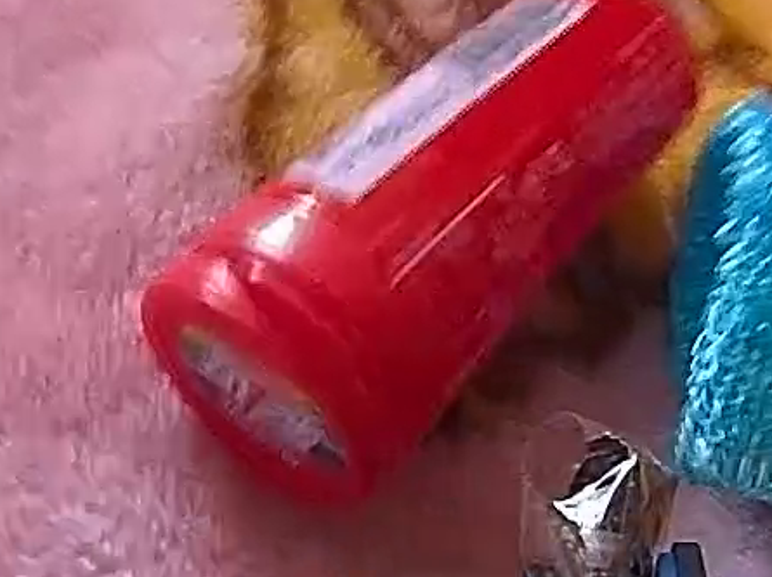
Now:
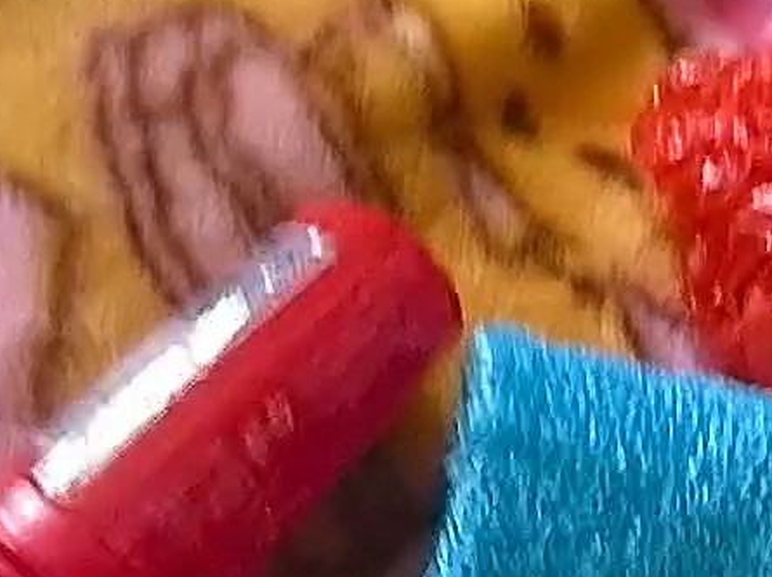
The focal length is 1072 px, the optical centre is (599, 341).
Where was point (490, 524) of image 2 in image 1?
[758, 290]
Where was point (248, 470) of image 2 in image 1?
[523, 208]
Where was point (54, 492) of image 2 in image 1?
[333, 207]
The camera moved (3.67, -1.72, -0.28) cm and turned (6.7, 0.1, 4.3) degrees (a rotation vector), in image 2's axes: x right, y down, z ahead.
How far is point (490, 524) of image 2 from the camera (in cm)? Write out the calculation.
Match in image 1: (758, 290)
Lens distortion: small
Corrected for the turn = (758, 290) rotated by (-6.7, -0.1, -4.3) degrees = (757, 404)
Shift in x = 757 - 490 = 267 px
Pixels from centre = 757 - 599 = 158 px
Depth = (focal length · move right - pixels from centre · move ahead) / shift = (1072 · 3.67 - 158 · (-0.28)) / 267 = (3934.24 - (-44.24)) / 267 = 3978.48 / 267 = 14.9 cm
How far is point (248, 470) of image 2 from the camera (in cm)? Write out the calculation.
Match in image 1: (523, 208)
Lens distortion: too large to triangulate
Depth ≈ 13.7 cm
